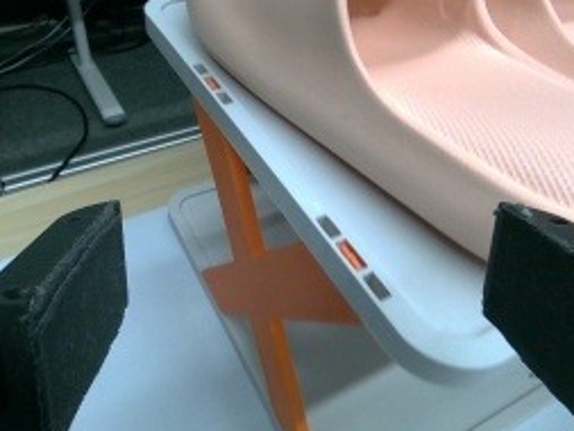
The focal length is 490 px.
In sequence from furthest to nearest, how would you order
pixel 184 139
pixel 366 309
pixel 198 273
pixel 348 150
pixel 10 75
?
pixel 10 75 > pixel 184 139 > pixel 198 273 > pixel 348 150 > pixel 366 309

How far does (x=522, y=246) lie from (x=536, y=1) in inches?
6.74

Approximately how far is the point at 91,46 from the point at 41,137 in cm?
56.8

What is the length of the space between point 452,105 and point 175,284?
24.2 cm

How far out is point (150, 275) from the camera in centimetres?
35.3

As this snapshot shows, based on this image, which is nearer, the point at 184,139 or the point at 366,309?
the point at 366,309

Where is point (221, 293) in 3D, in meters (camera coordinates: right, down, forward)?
(-0.041, 0.048, 0.306)

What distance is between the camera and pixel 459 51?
0.672 feet

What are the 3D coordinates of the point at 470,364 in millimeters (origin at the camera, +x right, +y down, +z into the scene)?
(49, 40, 136)

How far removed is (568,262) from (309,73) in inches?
4.91

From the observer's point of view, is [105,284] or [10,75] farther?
[10,75]

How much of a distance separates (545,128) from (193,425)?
238mm

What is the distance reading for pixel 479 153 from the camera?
153 mm

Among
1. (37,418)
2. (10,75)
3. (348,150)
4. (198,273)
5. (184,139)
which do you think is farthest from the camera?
(10,75)

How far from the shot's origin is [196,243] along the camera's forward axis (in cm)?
36.5

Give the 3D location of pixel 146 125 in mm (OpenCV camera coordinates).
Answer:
(-451, -287, 1549)

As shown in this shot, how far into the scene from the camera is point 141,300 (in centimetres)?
33.9

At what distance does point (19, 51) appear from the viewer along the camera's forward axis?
178.1cm

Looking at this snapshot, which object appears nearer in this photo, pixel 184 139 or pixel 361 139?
pixel 361 139

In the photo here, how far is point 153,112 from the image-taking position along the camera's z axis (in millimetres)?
1601

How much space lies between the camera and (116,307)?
91mm

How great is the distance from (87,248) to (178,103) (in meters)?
1.650

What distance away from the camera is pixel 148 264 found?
0.360 m
